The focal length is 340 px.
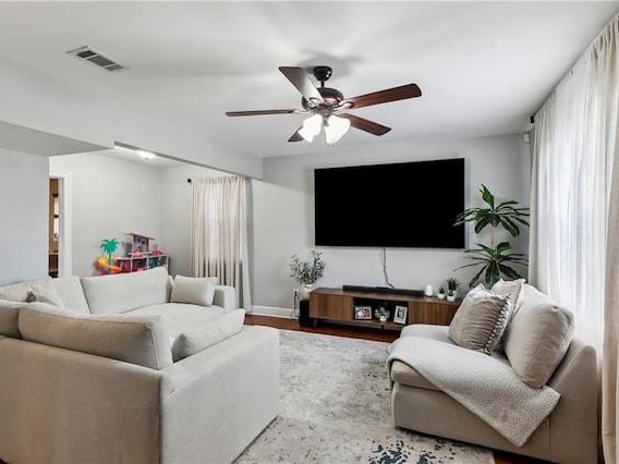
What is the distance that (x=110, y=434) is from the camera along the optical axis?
1.53 m

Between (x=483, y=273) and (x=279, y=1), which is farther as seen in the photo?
(x=483, y=273)

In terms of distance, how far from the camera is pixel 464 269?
433 centimetres

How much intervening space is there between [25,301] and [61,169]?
8.54ft

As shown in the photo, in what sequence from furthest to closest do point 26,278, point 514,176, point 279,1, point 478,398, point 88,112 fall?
1. point 514,176
2. point 26,278
3. point 88,112
4. point 478,398
5. point 279,1

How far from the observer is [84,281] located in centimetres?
347

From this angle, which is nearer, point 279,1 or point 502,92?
point 279,1

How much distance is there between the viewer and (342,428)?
7.42 feet

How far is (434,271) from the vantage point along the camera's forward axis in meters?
4.44

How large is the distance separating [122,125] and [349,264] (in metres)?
3.21

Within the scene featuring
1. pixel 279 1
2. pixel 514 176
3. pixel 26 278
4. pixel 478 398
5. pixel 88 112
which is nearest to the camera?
pixel 279 1

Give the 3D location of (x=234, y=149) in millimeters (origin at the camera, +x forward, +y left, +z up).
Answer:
(4674, 1015, 1117)

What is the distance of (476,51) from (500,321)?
1.79 metres

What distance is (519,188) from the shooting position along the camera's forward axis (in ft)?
13.4

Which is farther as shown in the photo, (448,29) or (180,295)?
(180,295)

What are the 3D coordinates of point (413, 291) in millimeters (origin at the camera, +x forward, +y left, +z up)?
(4434, -1338, -765)

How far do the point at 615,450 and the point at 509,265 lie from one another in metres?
2.70

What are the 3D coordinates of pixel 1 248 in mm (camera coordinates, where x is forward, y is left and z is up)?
(3080, 2771, -153)

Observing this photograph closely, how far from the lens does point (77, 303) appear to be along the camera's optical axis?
3.24 metres

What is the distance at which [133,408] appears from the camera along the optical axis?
148 centimetres

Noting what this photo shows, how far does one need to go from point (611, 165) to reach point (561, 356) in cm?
109

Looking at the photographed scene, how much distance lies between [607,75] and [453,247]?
8.72 feet

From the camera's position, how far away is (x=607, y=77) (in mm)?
1853
